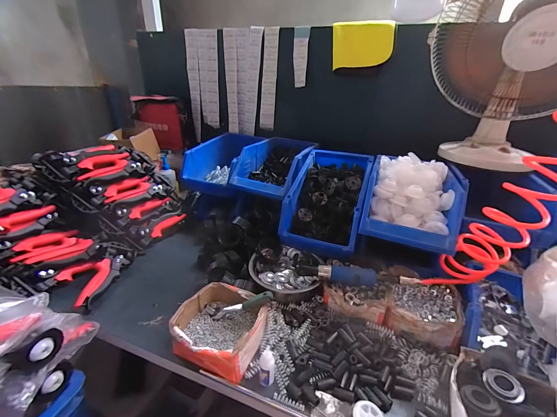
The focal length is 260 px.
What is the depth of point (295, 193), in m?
0.699
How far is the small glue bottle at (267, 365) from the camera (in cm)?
44.9
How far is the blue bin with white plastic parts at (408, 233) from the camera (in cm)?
65.7
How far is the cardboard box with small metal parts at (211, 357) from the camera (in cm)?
51.9
